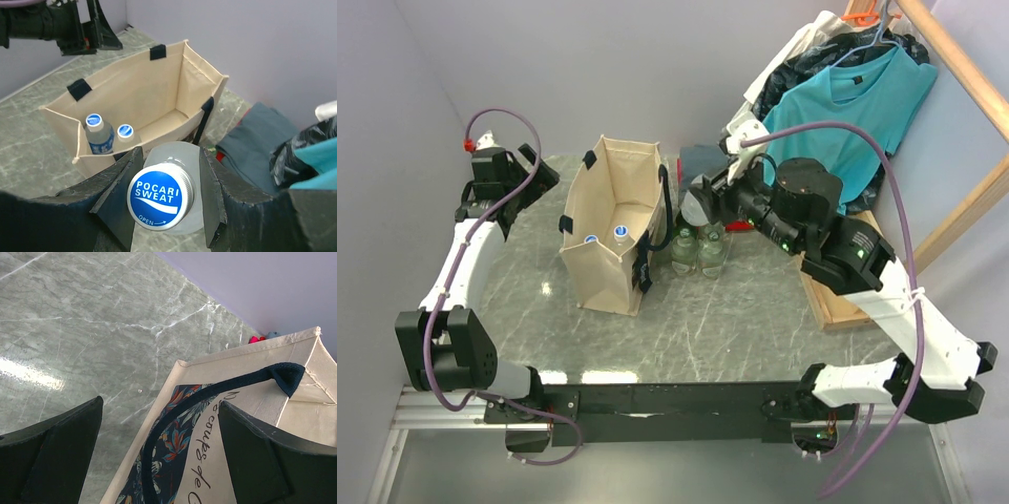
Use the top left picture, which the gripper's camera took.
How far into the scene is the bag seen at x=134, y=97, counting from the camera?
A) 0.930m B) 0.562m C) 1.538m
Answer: B
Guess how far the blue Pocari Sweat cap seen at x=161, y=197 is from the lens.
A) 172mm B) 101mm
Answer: B
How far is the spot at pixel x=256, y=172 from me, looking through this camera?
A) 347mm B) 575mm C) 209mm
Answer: B
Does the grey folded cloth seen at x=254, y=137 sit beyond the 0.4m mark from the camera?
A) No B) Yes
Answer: B
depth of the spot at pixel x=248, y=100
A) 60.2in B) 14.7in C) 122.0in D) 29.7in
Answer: D
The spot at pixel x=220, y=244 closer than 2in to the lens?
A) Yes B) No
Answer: B
